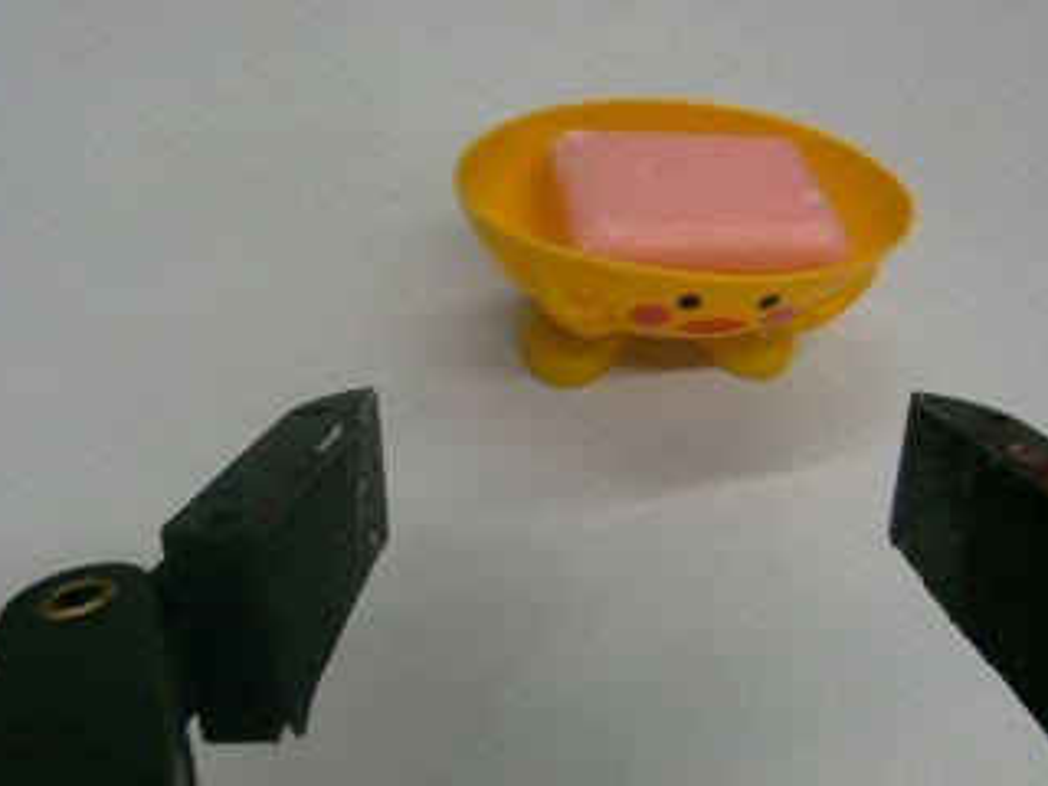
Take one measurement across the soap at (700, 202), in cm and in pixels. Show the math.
Real span ≈ 7.5 cm
Edges: (553, 197), (831, 207)
Apparent span = √((831 - 553)² + (207 - 197)²) = 278 px
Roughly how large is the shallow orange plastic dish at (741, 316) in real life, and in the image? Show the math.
Real span ≈ 11.7 cm
Edges: (481, 246), (907, 231)
Apparent span = √((907 - 481)² + (246 - 231)²) = 426 px
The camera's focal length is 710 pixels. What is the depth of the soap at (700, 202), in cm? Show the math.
Distance = focal length × real span / apparent span = 710 × 7.5 / 278 = 19.2 cm
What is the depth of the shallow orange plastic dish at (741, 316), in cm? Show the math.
Distance = focal length × real span / apparent span = 710 × 11.7 / 426 = 19.5 cm
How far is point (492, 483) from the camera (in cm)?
19.2
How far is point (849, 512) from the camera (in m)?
0.203
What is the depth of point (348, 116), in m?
0.276
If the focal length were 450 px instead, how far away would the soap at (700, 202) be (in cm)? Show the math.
Distance = focal length × real span / apparent span = 450 × 7.5 / 278 = 12.1 cm
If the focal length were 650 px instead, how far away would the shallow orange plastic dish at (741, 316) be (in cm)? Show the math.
Distance = focal length × real span / apparent span = 650 × 11.7 / 426 = 17.9 cm
